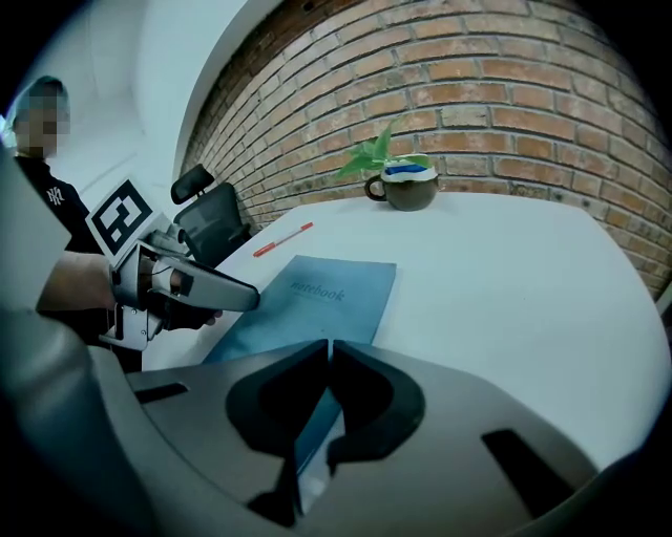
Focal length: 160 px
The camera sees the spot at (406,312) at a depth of 13 centimetres.
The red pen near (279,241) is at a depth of 32 centimetres.
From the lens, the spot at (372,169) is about 23 centimetres away.
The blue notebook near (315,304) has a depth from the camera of 16 centimetres.
